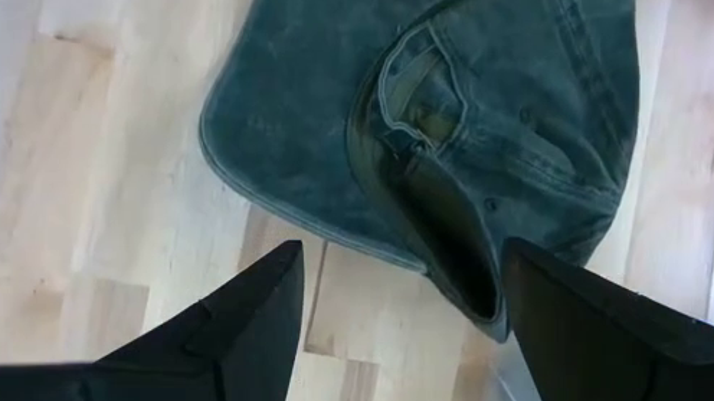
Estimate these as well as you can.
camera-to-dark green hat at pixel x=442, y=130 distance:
0.259 m
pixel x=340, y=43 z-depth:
0.252 m
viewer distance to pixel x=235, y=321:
0.069 m
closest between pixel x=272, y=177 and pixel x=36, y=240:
pixel x=272, y=177
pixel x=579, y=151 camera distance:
0.257 m
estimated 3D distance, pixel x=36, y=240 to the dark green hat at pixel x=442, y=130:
0.228 m
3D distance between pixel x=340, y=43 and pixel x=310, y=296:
0.140 m
